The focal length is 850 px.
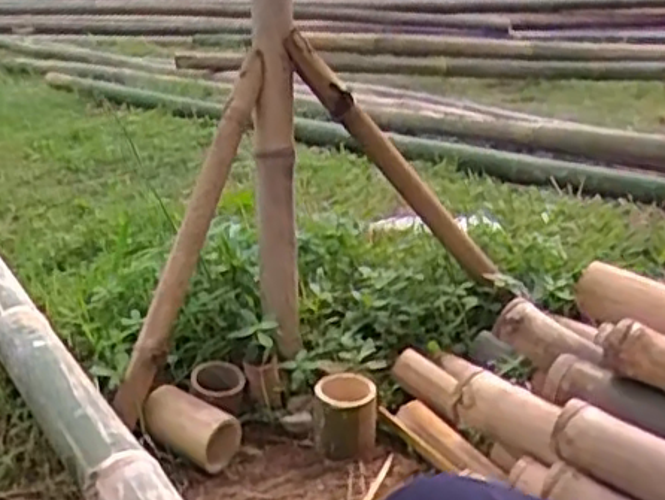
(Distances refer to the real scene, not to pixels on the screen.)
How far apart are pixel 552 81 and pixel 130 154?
145.7cm

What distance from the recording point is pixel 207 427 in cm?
108.2

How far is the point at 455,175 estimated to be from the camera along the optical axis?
197.7 centimetres

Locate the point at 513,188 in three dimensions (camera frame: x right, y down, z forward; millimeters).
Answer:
(398, -135, 1900)

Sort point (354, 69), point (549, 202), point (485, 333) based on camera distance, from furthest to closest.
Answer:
point (354, 69) > point (549, 202) > point (485, 333)

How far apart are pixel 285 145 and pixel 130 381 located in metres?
0.375

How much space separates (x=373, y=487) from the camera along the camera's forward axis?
1087mm

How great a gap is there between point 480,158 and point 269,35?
1.040m

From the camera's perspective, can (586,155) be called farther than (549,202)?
Yes

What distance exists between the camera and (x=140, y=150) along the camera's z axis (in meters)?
2.060

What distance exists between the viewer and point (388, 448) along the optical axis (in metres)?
1.144

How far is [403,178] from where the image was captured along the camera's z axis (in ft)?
4.414

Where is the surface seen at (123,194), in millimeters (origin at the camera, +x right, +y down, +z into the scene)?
(-452, -119, 1818)

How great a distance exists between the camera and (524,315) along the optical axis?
3.784 ft

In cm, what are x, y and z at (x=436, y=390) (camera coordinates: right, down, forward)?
(14.7, 19.9, 122.0)

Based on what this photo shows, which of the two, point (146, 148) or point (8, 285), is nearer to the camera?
point (8, 285)

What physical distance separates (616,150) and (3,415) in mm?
1556

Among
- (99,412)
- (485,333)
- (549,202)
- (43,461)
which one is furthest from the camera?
(549,202)

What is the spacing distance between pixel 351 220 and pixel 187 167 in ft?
2.271

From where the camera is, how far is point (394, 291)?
1.317 m

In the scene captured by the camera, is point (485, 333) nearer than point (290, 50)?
No

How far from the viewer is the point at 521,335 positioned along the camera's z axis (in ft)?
3.733

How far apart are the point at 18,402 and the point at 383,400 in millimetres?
502
